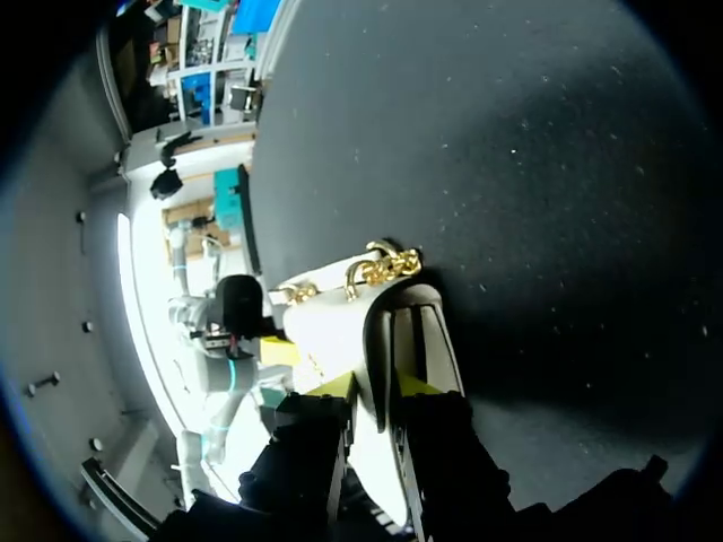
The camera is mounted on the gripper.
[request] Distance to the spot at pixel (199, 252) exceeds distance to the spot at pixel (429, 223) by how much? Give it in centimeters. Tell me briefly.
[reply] Just about 240.2 centimeters.
